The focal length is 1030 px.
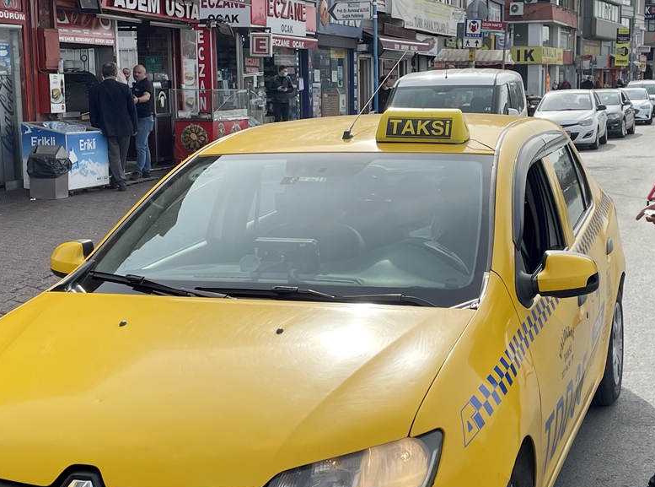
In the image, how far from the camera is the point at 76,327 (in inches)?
124

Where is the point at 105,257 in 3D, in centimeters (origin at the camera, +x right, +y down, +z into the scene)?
(-84, 5, 391)

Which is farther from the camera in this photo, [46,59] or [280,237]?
[46,59]

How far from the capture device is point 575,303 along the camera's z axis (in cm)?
409

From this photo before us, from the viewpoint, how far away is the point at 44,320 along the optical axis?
328cm

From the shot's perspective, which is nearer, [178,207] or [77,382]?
[77,382]

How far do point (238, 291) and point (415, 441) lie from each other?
1079 millimetres

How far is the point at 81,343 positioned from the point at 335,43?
30.3m

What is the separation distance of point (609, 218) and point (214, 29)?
1757cm

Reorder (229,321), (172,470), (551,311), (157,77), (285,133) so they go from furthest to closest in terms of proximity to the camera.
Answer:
(157,77) → (285,133) → (551,311) → (229,321) → (172,470)

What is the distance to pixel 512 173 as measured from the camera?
3.77m

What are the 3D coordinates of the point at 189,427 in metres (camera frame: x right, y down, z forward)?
(-0.33, 0.45, 2.49)

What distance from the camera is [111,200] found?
1521 cm

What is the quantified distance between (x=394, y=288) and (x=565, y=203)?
145 centimetres

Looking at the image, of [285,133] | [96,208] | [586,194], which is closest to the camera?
[285,133]

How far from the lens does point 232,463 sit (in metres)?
2.38

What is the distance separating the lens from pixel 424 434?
2508 mm

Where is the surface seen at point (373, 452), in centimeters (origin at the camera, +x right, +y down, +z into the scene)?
(11, 50, 245)

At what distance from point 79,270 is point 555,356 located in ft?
5.77

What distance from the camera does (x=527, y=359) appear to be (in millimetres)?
3220

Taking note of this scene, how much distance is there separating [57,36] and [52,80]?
2.54ft

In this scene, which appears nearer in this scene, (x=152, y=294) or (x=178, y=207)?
(x=152, y=294)

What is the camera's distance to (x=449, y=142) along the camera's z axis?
3938 millimetres
